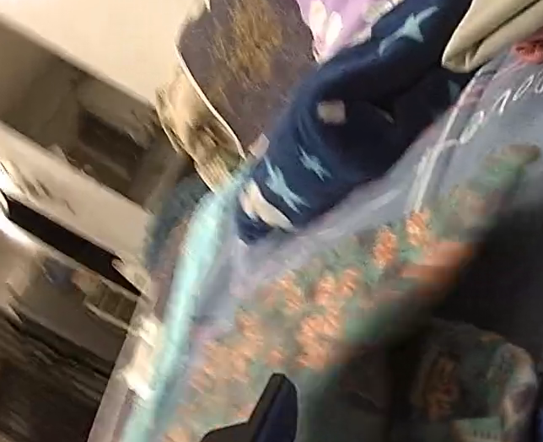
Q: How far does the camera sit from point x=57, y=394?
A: That's 192.1 inches.
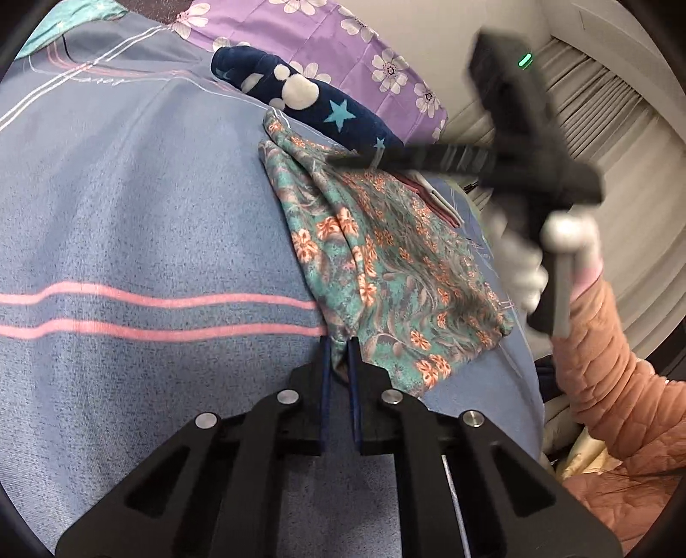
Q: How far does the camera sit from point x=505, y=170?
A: That's 4.0 inches.
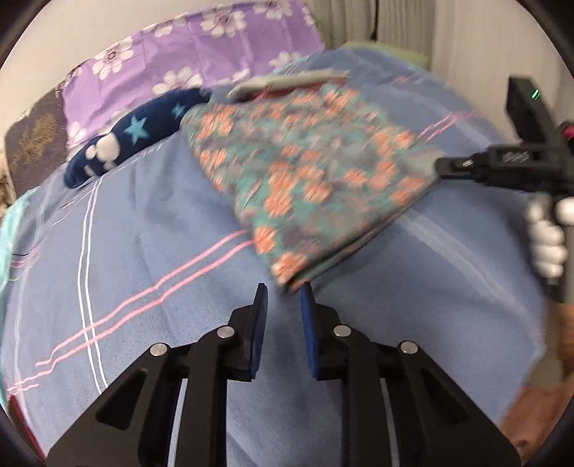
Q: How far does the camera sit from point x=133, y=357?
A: That's 4.8 inches.
